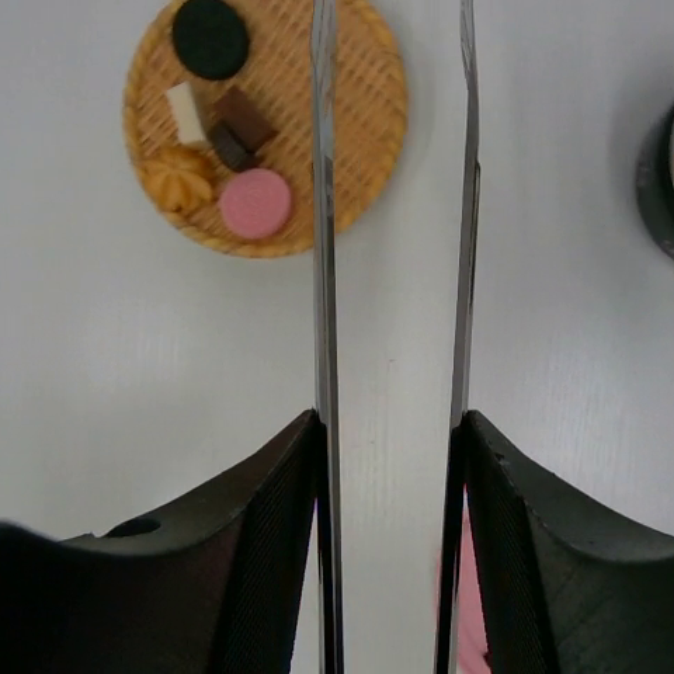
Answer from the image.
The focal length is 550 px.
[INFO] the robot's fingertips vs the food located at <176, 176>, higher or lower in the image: lower
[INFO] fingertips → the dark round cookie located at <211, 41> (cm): 29.1
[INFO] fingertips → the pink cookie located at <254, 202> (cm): 22.7
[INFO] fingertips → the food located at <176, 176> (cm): 25.2
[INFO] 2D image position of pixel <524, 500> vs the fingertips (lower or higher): lower
